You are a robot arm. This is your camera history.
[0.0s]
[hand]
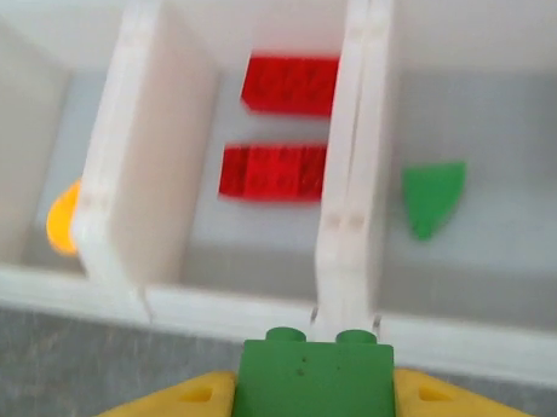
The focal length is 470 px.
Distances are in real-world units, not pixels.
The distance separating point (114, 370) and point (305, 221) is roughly 14.8 cm.
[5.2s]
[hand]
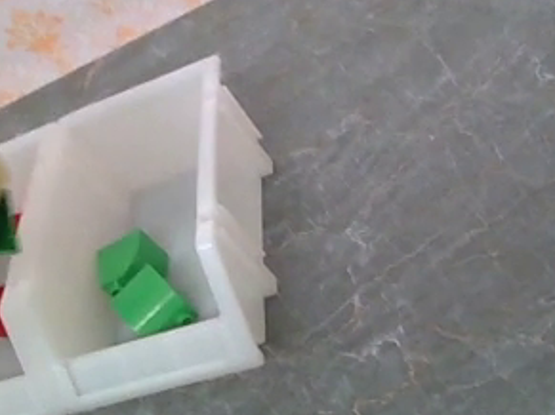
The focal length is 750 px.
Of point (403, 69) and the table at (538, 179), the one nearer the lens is the table at (538, 179).
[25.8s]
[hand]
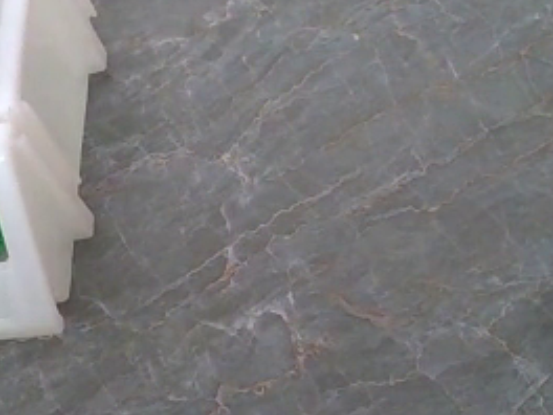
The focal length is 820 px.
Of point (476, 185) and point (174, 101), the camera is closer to point (476, 185).
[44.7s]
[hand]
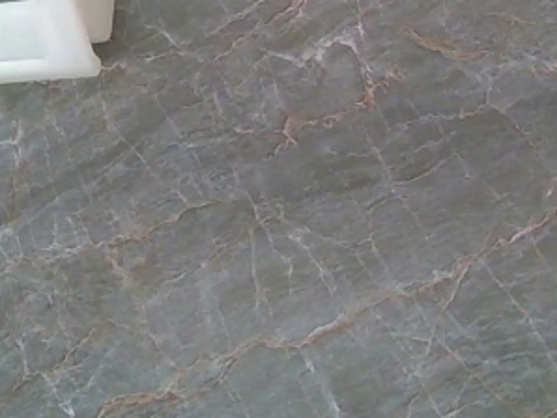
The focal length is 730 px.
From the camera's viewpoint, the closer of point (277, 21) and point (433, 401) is point (433, 401).
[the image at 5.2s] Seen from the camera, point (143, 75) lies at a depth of 61.9 cm.
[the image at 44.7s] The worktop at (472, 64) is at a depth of 24.2 cm.
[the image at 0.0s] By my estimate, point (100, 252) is 23.1 cm from the camera.
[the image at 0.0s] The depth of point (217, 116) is 31.5 cm.
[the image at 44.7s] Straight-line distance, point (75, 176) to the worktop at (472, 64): 14.9 cm.
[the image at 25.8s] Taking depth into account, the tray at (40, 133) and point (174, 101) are 8.7 cm apart.
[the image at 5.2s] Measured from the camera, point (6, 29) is 67.1 cm away.
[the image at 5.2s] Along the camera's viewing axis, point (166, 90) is 45.3 cm out.
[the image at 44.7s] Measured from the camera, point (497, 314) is 22.3 cm away.
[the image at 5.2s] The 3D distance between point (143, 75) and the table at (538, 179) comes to 35.3 cm.
